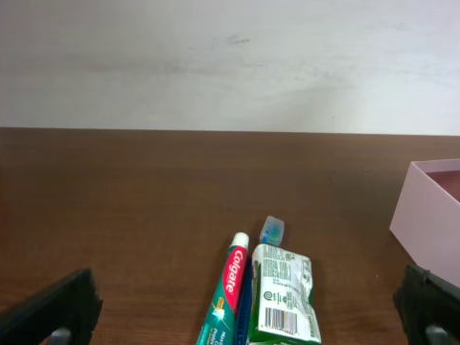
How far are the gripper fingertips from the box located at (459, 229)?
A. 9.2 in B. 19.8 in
A

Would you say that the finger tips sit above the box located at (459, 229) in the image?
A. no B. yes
A

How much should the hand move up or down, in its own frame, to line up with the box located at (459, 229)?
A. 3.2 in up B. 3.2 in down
B

